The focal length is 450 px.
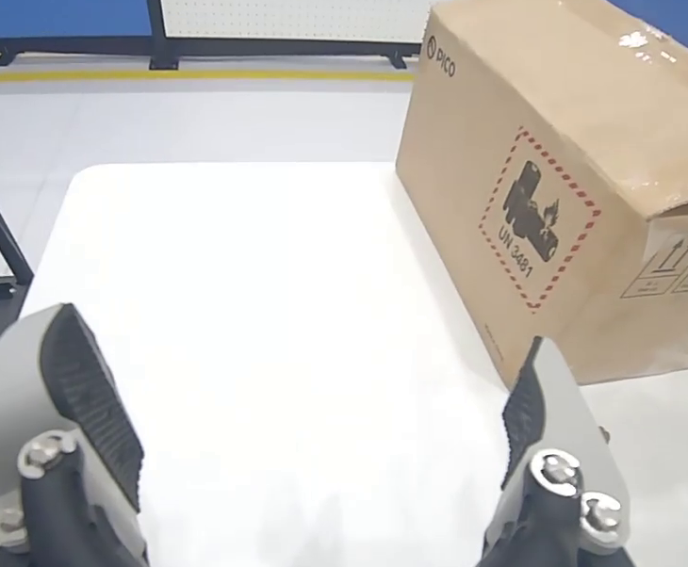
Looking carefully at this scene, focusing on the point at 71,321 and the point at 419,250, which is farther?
the point at 419,250

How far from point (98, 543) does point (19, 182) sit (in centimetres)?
178.1

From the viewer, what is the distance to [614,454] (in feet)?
1.027

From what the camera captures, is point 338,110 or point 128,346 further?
point 338,110

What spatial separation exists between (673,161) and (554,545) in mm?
245

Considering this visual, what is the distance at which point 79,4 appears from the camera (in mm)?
1909

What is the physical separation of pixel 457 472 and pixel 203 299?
0.232 meters

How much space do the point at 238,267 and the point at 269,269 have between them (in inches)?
1.05

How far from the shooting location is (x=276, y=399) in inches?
12.20

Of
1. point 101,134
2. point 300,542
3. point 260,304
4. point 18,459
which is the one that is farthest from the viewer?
point 101,134

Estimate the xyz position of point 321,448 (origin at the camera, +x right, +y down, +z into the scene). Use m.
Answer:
(-0.014, 0.109, 0.289)

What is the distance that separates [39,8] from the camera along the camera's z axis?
1.872 metres

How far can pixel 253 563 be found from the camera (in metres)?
0.237

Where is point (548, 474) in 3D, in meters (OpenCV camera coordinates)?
(0.038, 0.035, 0.083)

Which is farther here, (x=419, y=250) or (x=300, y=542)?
(x=419, y=250)

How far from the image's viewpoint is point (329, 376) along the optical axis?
1.078 feet

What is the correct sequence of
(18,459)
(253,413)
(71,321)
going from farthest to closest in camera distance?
(253,413)
(71,321)
(18,459)

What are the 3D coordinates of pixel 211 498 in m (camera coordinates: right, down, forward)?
(-0.080, 0.131, 0.257)

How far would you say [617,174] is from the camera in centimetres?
24.4

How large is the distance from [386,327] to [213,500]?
0.609ft

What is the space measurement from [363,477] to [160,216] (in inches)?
12.10

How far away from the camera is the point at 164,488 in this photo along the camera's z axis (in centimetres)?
25.7

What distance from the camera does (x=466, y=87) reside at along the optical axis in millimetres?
362
